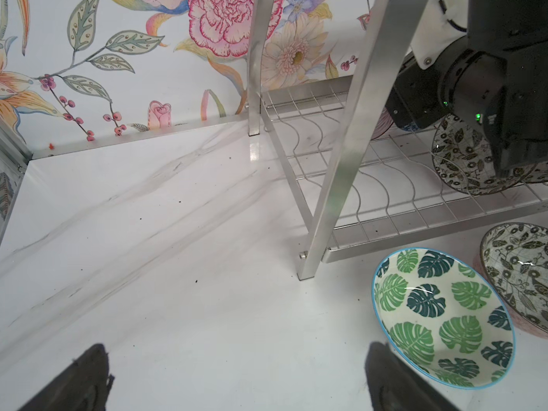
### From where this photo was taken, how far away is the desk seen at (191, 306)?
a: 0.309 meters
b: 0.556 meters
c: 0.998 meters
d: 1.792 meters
a

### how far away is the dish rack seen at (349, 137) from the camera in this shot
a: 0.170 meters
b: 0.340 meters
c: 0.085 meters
a

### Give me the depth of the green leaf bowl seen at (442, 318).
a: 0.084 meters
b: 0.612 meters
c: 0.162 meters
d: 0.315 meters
d

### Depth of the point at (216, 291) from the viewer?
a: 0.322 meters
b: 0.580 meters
a

